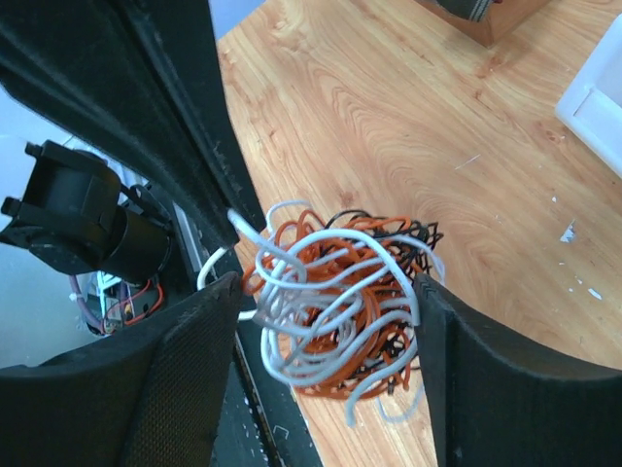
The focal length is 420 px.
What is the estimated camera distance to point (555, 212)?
0.904ft

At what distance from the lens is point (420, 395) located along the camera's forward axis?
271mm

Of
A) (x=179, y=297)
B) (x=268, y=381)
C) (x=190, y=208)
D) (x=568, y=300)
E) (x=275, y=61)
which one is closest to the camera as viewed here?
(x=190, y=208)

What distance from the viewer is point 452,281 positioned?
29.2cm

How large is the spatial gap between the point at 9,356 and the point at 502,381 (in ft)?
1.91

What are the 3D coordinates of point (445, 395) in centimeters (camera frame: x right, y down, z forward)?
(3.3, 3.9, 9.9)

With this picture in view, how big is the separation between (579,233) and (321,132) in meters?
0.24

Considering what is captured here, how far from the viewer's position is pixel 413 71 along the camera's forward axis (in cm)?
38.6

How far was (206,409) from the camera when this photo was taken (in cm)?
11.4

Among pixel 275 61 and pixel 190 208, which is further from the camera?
pixel 275 61

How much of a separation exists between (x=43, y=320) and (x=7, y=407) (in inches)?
20.63

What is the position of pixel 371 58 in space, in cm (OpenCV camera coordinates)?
(6.2, -17.7, 41.9)

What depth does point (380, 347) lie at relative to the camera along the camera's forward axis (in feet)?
0.48

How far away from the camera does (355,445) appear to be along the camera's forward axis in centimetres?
28.1

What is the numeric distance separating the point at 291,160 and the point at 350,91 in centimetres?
9.0

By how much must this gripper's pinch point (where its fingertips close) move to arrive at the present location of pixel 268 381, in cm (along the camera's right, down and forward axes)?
(-3.9, 9.9, 18.8)

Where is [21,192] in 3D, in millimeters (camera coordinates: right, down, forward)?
(-203, -29, 309)

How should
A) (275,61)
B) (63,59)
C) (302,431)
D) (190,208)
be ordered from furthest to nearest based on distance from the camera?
(275,61), (302,431), (190,208), (63,59)

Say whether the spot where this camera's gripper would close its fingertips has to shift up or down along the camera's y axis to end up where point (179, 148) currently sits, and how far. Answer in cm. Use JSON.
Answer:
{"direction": "up", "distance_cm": 3.9}

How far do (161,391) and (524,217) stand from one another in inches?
10.71

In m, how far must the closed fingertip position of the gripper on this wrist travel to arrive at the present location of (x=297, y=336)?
0.02

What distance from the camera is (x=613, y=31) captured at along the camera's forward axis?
0.748 feet

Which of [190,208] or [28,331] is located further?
[28,331]

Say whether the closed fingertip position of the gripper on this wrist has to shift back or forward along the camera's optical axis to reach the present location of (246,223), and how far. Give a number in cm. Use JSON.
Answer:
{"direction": "back", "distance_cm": 2.7}

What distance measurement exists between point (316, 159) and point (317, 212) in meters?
0.06

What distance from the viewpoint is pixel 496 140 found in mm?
318

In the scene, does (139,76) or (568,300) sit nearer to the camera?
(139,76)
